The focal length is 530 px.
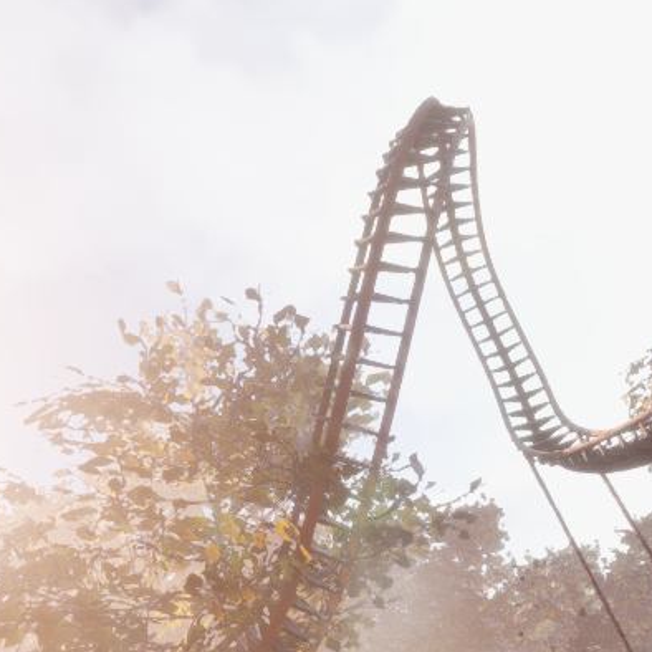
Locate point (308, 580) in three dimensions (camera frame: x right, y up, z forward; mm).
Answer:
(-480, -7117, 14020)

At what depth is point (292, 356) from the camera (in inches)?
782

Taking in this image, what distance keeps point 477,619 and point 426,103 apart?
56132 mm

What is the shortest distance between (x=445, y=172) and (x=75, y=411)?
1332 centimetres

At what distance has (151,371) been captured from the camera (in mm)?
17032

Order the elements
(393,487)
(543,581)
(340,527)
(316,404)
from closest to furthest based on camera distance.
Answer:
(340,527) → (393,487) → (316,404) → (543,581)

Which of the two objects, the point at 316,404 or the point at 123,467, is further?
the point at 316,404

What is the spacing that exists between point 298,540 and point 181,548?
4839 mm

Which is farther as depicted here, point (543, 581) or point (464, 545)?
point (464, 545)

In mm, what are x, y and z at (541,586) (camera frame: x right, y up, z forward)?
(26188, -31701, 59667)

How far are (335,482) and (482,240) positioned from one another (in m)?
15.0

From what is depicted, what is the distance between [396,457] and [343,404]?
13.1 feet

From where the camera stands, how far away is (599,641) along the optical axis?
146 ft

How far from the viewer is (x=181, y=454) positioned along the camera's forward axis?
14.4m

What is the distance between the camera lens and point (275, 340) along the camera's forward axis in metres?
19.6

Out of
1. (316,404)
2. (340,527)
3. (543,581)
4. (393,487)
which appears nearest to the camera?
(340,527)

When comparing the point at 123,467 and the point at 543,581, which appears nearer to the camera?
the point at 123,467

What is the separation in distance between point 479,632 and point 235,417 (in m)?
53.6

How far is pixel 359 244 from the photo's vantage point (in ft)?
53.3

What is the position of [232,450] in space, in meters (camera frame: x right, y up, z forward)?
(-2.76, -3.78, 15.49)

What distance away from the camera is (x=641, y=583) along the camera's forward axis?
59808mm

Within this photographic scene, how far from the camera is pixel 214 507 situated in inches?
779

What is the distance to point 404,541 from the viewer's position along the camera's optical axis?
53.9 ft
